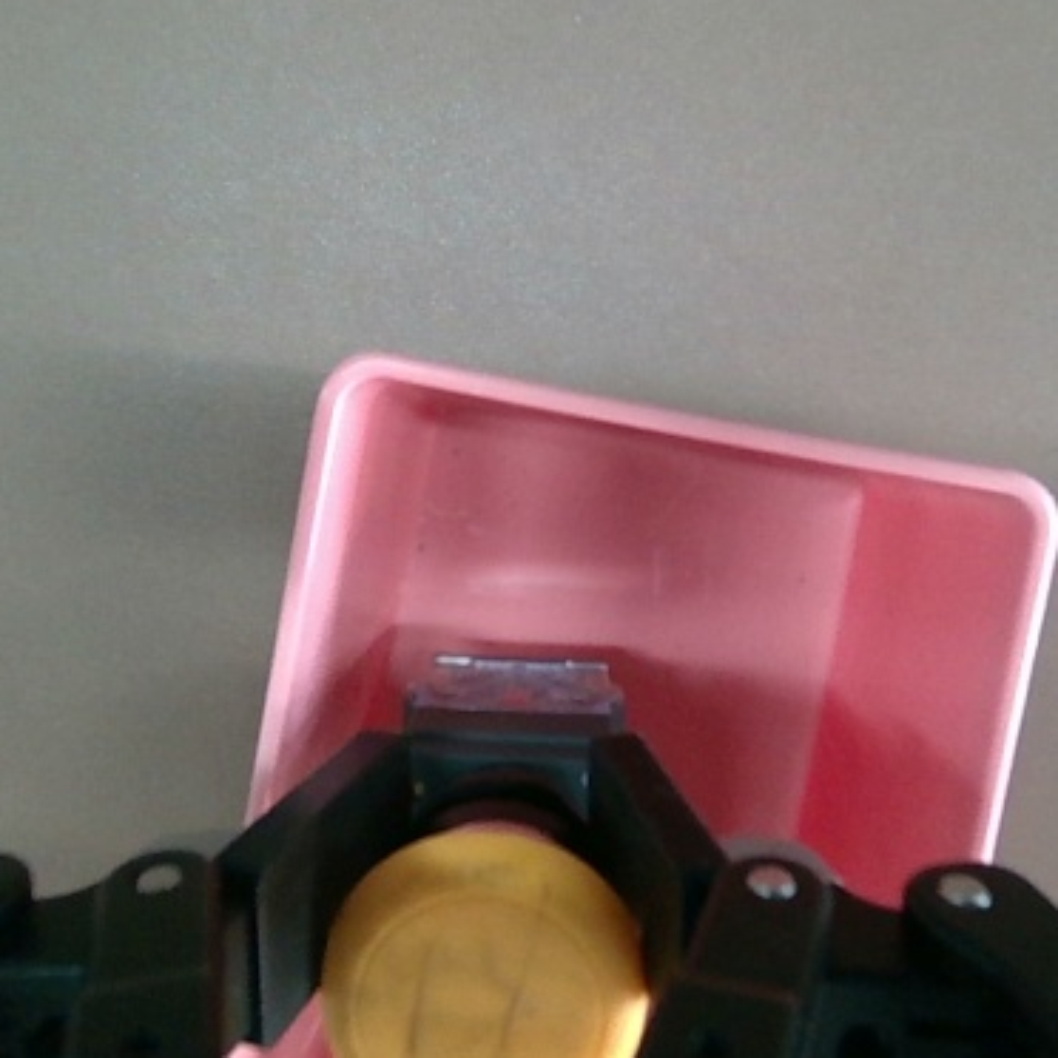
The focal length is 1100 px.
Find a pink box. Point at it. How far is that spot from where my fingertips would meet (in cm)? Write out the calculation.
Where the fingertips would meet: pixel (506, 789), depth ≈ 16.4 cm
Pink box: pixel (809, 610), depth ≈ 22.9 cm
Forward = object depth − fingertip depth = 22.9 − 16.4 = 6.5 cm
Right of the fingertips ≈ 5.9 cm
Down from the fingertips ≈ -1.4 cm
Total distance = √(forward² + right² + down²) = √(6.5² + 5.9² + (-1.4)²) = 8.9 cm
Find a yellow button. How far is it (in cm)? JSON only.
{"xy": [479, 951], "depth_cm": 11.7}
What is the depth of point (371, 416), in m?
0.181
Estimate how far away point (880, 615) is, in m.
0.214
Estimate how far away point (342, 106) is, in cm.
22.4
